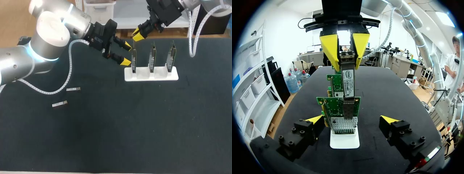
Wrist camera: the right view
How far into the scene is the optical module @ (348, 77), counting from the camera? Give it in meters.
Around 0.089 m
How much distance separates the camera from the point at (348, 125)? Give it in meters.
Around 0.141 m
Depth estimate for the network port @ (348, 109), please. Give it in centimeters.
Around 10.3 cm
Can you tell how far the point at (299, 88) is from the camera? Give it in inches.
Around 61.2 in
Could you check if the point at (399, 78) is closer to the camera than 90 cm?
Yes
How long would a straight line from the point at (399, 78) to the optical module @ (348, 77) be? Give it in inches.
Around 22.8 in
